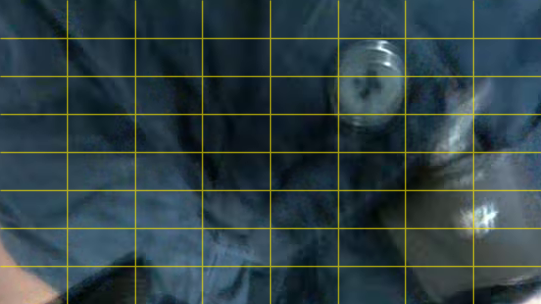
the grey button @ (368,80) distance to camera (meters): 0.120
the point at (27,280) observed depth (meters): 0.410
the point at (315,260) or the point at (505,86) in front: point at (505,86)
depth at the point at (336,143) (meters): 0.135
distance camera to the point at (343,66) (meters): 0.123
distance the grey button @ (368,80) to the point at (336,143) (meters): 0.029
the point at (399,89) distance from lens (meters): 0.117
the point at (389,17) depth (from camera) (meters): 0.114
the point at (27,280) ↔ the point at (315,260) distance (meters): 0.445
